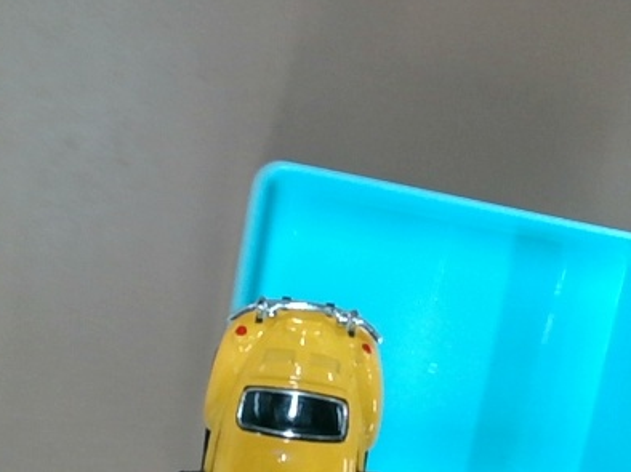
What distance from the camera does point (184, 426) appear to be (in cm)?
41.7

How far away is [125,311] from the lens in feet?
1.325

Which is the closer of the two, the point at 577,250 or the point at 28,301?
the point at 28,301

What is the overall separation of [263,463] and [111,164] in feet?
0.971

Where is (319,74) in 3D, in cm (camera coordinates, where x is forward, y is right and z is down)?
(42.0, 0.3, -10.7)

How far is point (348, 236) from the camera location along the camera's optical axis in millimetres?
428

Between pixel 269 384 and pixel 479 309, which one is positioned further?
pixel 479 309

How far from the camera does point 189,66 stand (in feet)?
1.320

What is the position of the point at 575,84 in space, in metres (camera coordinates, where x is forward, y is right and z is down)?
(0.462, 0.191, -0.111)

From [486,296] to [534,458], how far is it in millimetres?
137

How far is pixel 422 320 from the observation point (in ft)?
1.457

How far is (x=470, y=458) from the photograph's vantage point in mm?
460

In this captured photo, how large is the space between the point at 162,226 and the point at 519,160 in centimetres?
25.8

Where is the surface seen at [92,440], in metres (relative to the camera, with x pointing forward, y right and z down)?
(0.405, -0.149, 0.137)

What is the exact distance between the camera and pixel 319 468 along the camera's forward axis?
0.143 meters

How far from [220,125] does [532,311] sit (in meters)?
0.264

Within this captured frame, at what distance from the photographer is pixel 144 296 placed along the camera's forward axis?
15.98 inches

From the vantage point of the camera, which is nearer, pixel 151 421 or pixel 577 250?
pixel 151 421

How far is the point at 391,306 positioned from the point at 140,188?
7.43 inches

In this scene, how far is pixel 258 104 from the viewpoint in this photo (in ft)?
1.355

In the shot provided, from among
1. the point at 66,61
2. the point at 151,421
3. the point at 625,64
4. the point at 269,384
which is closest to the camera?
the point at 269,384

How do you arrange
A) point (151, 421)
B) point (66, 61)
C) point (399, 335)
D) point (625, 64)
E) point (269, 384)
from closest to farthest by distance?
point (269, 384) < point (66, 61) < point (151, 421) < point (399, 335) < point (625, 64)

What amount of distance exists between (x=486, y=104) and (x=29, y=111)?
30.4 cm
